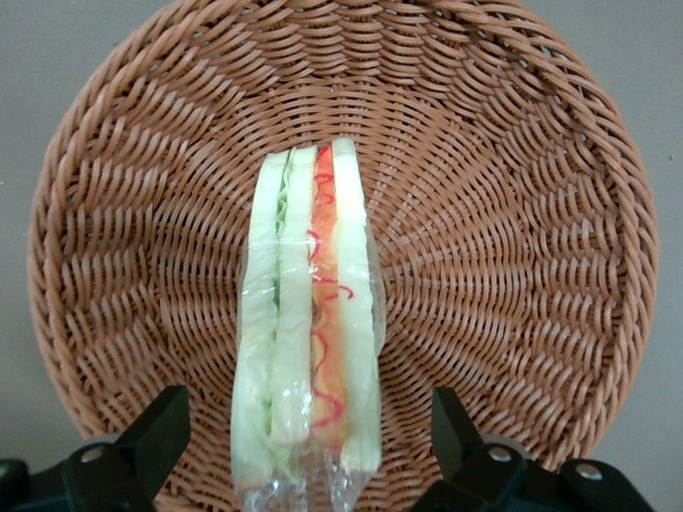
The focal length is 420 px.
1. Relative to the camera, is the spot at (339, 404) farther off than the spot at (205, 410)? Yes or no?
no
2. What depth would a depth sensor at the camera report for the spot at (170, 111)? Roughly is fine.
Maybe 20cm.
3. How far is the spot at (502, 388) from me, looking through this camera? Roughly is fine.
About 24cm from the camera.
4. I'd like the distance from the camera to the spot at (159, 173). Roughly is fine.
Maybe 22cm.
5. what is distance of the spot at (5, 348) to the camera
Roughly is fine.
Maybe 25cm.
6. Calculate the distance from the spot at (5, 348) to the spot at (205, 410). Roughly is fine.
About 13cm apart.
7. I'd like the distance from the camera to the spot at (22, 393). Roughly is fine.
Its depth is about 26cm.
